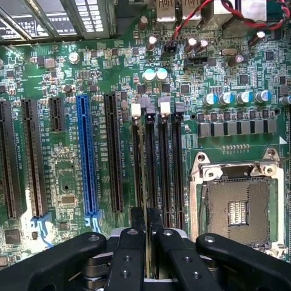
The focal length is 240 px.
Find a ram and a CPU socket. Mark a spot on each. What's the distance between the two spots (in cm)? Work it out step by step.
Ram: pixel (145, 188), depth ~ 18.2 cm
CPU socket: pixel (239, 209), depth ~ 19.1 cm
Offset across the image ~ 7.9 cm
Depth offset = 19.1 - 18.2 = 0.9 cm
Straight-line distance = sqrt(offset across the image**2 + depth offset**2) = sqrt(7.9**2 + 0.9**2) = 8.0 cm
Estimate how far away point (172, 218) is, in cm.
19.0
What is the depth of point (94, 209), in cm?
18.4
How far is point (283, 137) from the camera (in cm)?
18.8
